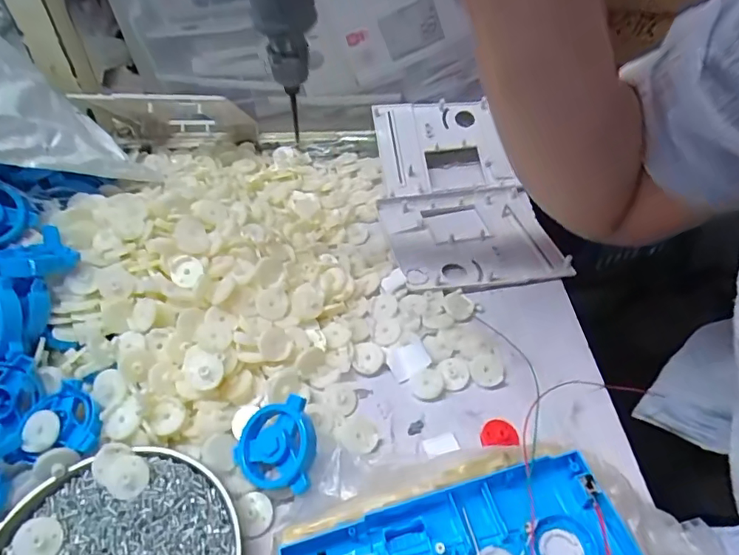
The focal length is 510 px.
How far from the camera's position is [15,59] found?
420 mm

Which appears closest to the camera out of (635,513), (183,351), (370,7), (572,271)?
(635,513)

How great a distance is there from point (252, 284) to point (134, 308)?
0.08 m

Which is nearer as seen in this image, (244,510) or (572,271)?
(244,510)

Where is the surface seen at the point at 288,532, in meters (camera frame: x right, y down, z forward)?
(-0.041, 0.130, 0.262)

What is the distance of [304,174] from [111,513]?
34.5cm

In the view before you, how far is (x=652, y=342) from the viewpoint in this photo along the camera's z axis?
941 mm

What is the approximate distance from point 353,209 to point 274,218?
80 millimetres

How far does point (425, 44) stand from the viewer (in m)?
0.53

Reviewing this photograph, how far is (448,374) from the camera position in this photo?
1.174 feet

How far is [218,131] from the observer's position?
58.0cm

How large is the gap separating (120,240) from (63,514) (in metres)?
0.19

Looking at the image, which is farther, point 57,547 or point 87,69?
point 87,69

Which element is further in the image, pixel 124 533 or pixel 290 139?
pixel 290 139

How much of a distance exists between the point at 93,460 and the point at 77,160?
0.24 metres

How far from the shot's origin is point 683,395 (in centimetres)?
37.1

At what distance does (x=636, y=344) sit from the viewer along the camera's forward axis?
0.95m

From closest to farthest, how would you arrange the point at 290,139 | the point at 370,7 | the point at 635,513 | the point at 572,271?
the point at 635,513, the point at 572,271, the point at 370,7, the point at 290,139

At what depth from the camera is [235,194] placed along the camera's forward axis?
0.48m

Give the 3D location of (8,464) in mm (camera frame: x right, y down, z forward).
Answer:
(-214, 111, 304)

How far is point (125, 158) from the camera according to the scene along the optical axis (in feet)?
1.48

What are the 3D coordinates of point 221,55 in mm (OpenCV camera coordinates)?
(-160, -239, 552)

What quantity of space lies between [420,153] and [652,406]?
12.46 inches
